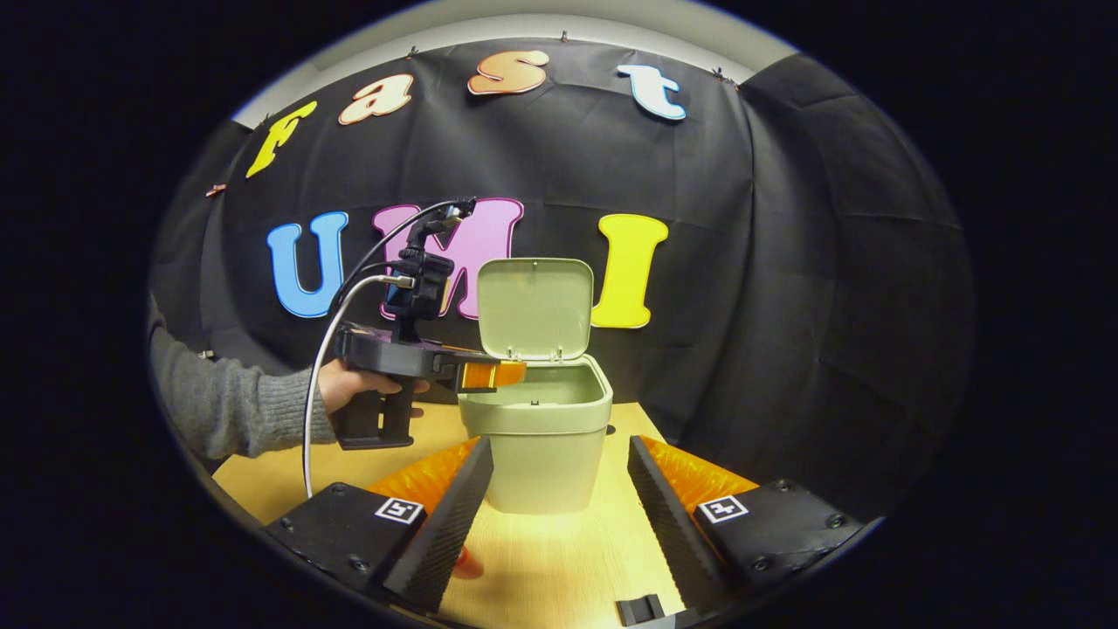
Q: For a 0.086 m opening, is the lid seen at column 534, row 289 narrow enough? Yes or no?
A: No
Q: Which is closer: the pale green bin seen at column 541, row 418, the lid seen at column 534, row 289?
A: The pale green bin
